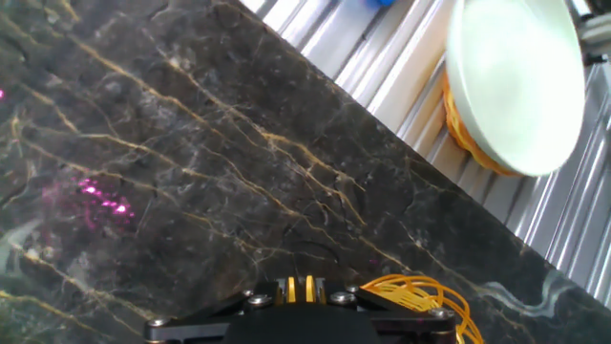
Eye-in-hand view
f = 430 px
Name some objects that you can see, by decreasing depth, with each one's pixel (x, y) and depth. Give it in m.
white bowl: [515, 68]; 0.413 m
orange woven basket: [456, 128]; 0.384 m

